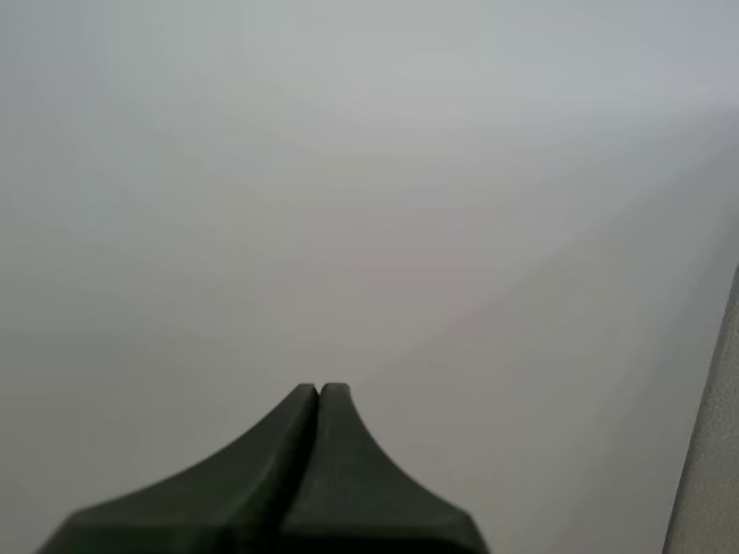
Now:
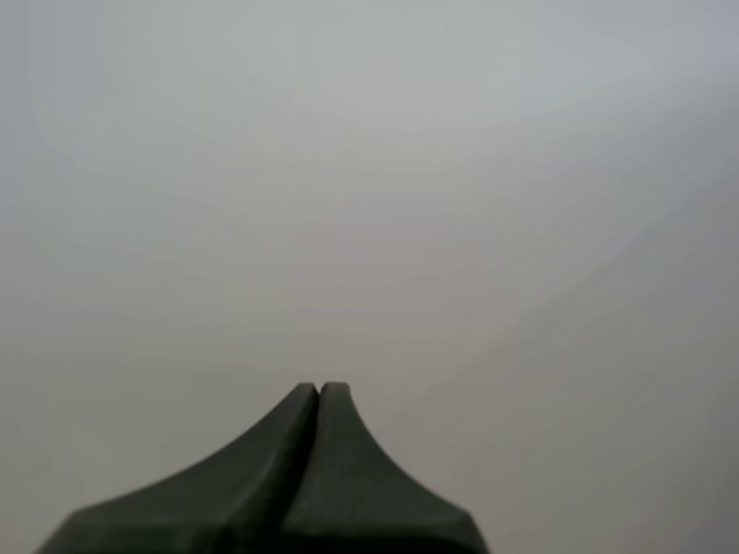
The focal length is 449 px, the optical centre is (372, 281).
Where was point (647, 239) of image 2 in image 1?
[529, 286]
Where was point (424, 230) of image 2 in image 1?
[283, 253]
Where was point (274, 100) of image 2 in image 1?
[78, 48]
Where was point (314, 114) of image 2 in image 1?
[142, 80]
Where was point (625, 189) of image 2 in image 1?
[513, 230]
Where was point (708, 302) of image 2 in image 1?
[577, 355]
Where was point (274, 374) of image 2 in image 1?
[64, 427]
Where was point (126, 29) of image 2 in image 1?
out of view
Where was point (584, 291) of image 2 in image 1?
[461, 337]
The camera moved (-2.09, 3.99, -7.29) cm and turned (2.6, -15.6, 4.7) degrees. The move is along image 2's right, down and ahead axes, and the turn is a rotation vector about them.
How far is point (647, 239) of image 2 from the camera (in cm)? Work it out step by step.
Same point in image 1: (529, 286)
Lens distortion: small
Without the rotation = (529, 286) rotated by (-2.6, 15.6, -4.7) degrees = (686, 288)
Parallax in y = 288 − 239 = 49 px
Pixels from centre = 288 − 281 = 7 px
Depth = (focal length × move down − pixels from centre × move ahead) / parallax = (449 × 3.99 − 7 × (-7.29)) / 49 = (1791.51 − (-51.03)) / 49 = 1842.54 / 49 = 37.6 cm
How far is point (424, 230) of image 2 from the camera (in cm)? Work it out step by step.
Same point in image 1: (283, 253)
Lens distortion: small
Without the rotation = (283, 253) rotated by (-2.6, 15.6, -4.7) degrees = (405, 276)
Parallax in y = 276 − 230 = 46 px
Pixels from centre = 276 − 281 = -5 px
Depth = (focal length × move down − pixels from centre × move ahead) / parallax = (449 × 3.99 − (-5) × (-7.29)) / 46 = (1791.51 − 36.45) / 46 = 1755.06 / 46 = 38.2 cm
